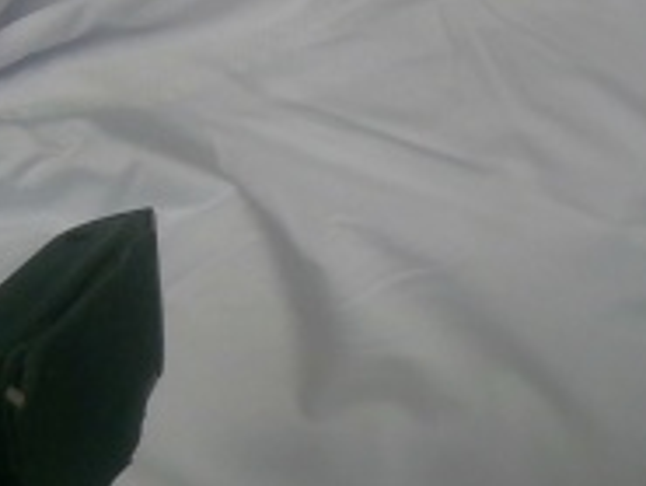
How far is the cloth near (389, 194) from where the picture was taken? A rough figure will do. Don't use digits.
Two hundred twenty-one millimetres

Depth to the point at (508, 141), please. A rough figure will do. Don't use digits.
Two hundred thirty-two millimetres

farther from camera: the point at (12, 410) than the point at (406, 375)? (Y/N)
N

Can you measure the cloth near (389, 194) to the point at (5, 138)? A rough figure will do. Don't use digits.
One hundred sixteen millimetres

